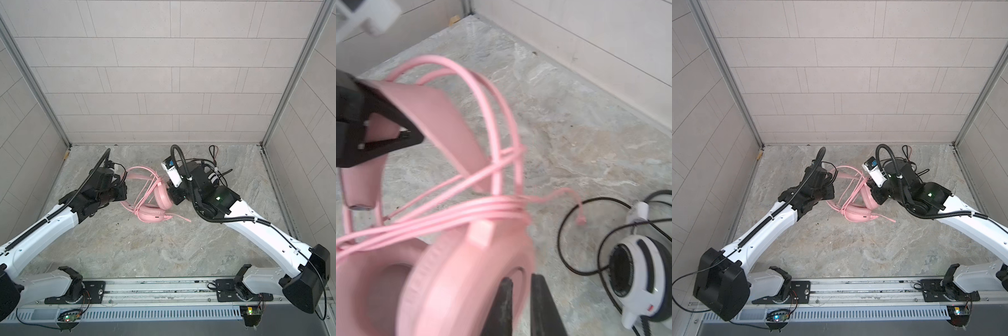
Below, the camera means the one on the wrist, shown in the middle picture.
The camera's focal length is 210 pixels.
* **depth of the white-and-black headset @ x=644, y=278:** 10.6 inches
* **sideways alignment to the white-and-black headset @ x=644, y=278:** 6.1 inches to the right
